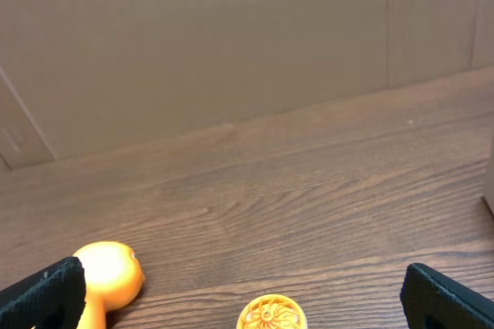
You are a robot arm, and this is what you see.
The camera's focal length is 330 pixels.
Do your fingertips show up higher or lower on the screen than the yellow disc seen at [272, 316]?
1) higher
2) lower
1
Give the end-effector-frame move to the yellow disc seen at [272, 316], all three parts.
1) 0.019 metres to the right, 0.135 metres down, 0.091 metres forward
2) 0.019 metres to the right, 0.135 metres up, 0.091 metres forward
1
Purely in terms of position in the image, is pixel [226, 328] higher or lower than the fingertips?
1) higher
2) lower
2
